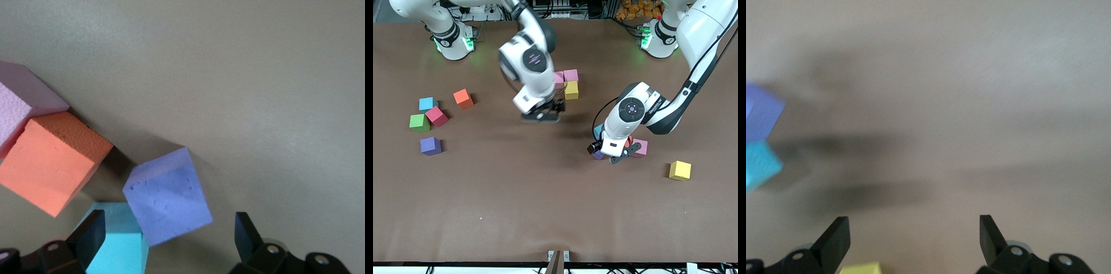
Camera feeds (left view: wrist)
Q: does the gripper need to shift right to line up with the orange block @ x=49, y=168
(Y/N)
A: N
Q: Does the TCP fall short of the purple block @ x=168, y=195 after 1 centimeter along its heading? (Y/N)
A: Y
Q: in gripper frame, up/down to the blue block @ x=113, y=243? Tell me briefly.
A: You need 3.2 centimeters down.
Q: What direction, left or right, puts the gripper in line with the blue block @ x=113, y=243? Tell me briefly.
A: Left!
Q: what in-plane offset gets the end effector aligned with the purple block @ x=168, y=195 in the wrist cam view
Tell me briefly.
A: Just 0.3 centimeters left and 1.3 centimeters up.
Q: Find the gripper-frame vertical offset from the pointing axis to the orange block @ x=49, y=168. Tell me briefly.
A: About 3.7 centimeters up.
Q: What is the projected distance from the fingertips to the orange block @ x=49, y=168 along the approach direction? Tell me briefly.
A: Around 1.7 centimeters to go.
